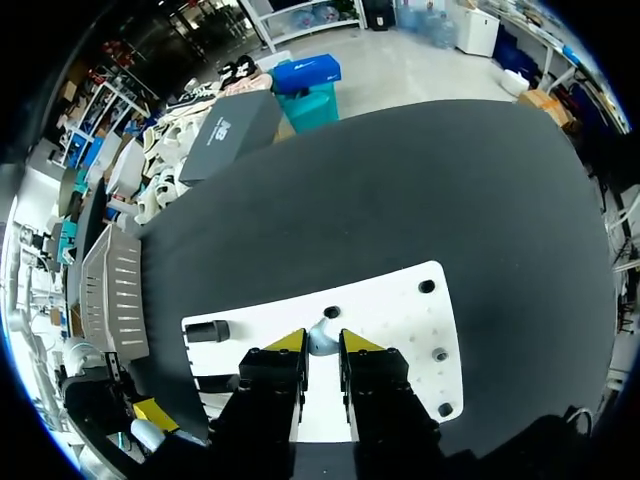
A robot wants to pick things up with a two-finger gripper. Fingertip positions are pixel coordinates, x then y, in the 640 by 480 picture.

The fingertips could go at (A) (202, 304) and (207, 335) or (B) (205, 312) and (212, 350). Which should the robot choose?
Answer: B

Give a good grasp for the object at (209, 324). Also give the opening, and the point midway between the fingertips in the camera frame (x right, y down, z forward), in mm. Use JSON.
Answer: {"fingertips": [[210, 311], [218, 350]], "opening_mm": 43, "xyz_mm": [-118, 86, 193]}

